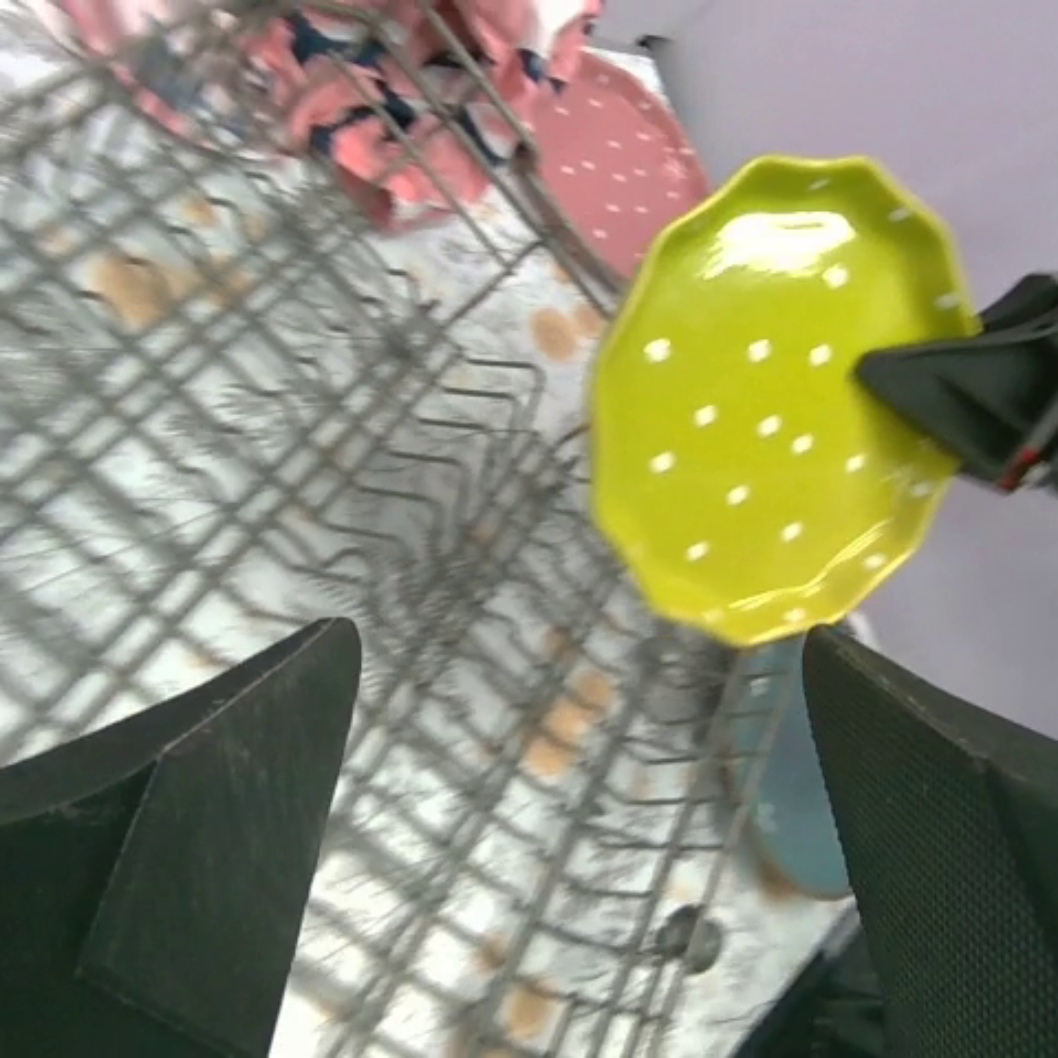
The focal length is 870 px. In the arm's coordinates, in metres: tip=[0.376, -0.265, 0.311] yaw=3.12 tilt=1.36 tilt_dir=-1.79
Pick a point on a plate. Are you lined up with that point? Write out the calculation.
Plate: at (763, 494)
Going straight down, the gripper lands at: (98, 785)
Gap right in the picture ≈ 0.179 m
Gap up in the picture ≈ 0.117 m
Picture right, in the arm's axes = (cos(yaw), sin(yaw)) = (cos(3.12), sin(3.12)) = (-1.000, 0.022)
Picture up, in the arm's axes = (-sin(yaw), cos(yaw)) = (-0.022, -1.000)
Move = gap right * picture right + gap up * picture up = 0.179 * (-1.000, 0.022) + 0.117 * (-0.022, -1.000) = (-0.182, -0.113) m
New position = tip + move = (0.376, -0.265) + (-0.182, -0.113) = (0.194, -0.378) m
Distance to move = sqrt((-0.182)^2 + (-0.113)^2) = 0.214 m
Lined up (within 0.02 m)? 0.214 >= 0.02, so no
